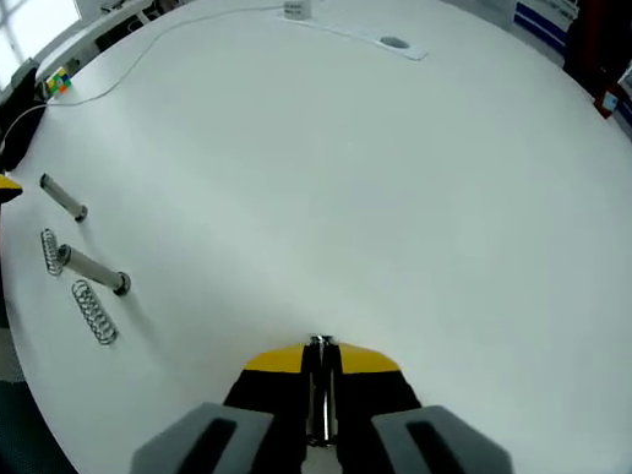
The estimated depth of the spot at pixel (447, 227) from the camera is 6.0 in.
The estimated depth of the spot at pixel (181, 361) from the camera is 4.7 in.
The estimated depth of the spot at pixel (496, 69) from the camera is 10.3 in.
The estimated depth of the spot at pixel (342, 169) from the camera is 6.7 in.
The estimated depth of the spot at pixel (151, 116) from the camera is 8.1 in.
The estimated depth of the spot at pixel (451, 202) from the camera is 6.3 in.
